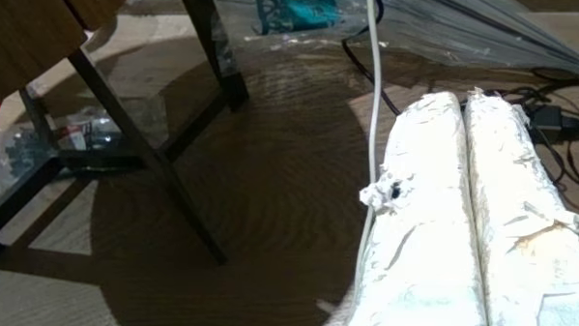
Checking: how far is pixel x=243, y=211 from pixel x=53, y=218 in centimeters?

approximately 23.3 cm

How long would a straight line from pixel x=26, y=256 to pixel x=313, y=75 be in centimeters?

approximately 41.5 cm

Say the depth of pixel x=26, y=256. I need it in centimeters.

approximately 81.4 cm

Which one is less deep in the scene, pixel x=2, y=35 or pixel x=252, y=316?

pixel x=2, y=35

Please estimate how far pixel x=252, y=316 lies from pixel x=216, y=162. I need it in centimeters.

approximately 20.5 cm

